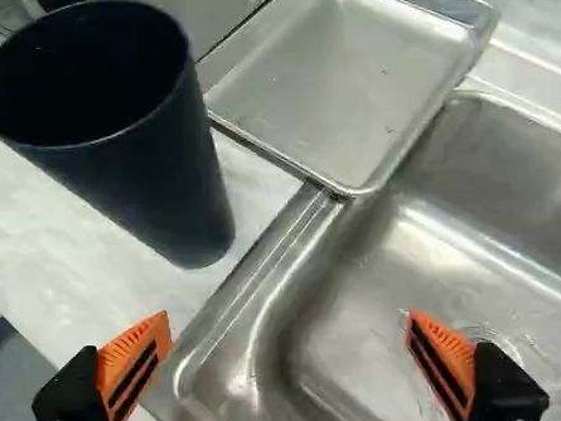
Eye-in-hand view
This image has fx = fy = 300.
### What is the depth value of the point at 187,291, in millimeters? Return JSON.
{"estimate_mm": 255}

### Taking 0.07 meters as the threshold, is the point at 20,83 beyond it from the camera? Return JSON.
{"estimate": true}

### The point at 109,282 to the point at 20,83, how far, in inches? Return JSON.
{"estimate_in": 6.8}

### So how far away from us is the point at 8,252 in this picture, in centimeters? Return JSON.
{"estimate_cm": 27.4}

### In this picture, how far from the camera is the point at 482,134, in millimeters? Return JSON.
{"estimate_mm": 369}

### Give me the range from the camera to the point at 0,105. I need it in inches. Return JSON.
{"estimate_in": 5.2}

